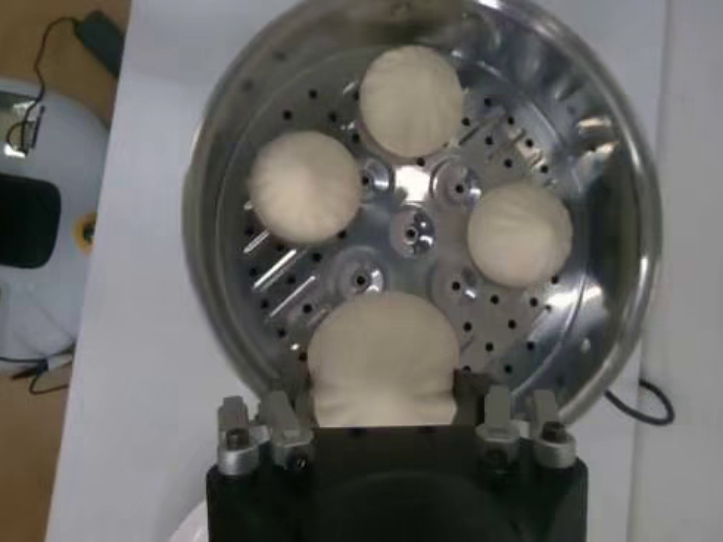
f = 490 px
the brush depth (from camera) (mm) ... Not in the image.
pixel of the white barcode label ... Not in the image.
